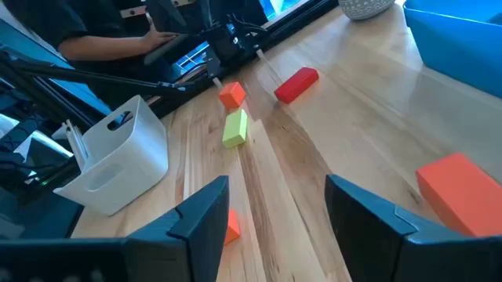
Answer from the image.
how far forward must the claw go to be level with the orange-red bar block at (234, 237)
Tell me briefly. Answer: Approx. 9.4 cm.
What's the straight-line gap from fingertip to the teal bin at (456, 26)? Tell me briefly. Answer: Approximately 20.0 cm.
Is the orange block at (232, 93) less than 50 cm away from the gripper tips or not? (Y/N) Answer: Y
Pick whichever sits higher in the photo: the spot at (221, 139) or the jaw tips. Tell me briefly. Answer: The spot at (221, 139) is higher in the photo.
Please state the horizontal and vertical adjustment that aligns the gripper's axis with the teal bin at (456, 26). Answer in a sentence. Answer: In the gripper frame, pointing the fingers straight at the teal bin at (456, 26) calls for a shift of 14.5 cm to the right and 7.1 cm up.
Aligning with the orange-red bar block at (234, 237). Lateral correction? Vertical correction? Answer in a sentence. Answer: Shift 3.0 cm to the left and 11.0 cm down.
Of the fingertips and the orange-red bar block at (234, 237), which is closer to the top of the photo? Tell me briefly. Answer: The fingertips are nearer the top of the photo than the orange-red bar block at (234, 237).
